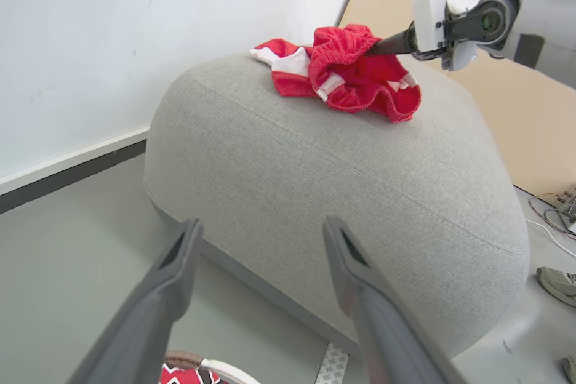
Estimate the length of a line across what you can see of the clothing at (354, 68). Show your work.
Physical size: about 23.9 cm
Endpoints: (259, 45), (417, 84)
Apparent size = sqrt((417 - 259)^2 + (84 - 45)^2) = 163 px
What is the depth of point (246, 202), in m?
0.41
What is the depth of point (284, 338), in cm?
52.2
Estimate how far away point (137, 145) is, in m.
0.75
